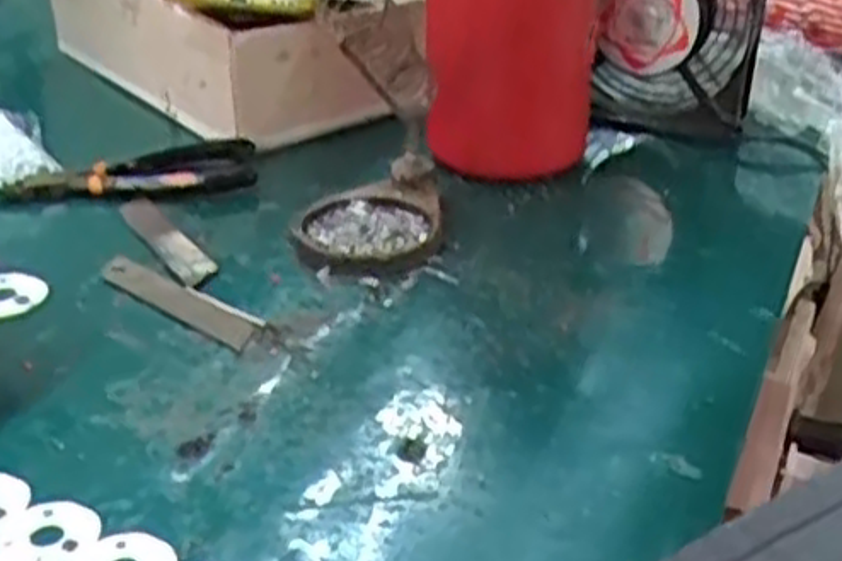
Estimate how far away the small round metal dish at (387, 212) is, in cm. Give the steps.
Opposite edges: (295, 249), (441, 215)
Physical size: about 7.0 cm
Apparent size = sqrt((441 - 295)^2 + (249 - 215)^2) = 150 px
Focal length: about 1080 px
Depth = focal length * physical size / apparent size = 1080 * 7.0 / 150 = 50.4 cm
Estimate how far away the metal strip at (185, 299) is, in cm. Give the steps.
Opposite edges: (104, 268), (257, 340)
Physical size: about 7.2 cm
Apparent size = sqrt((257 - 104)^2 + (340 - 268)^2) = 169 px
Depth = focal length * physical size / apparent size = 1080 * 7.2 / 169 = 46.0 cm
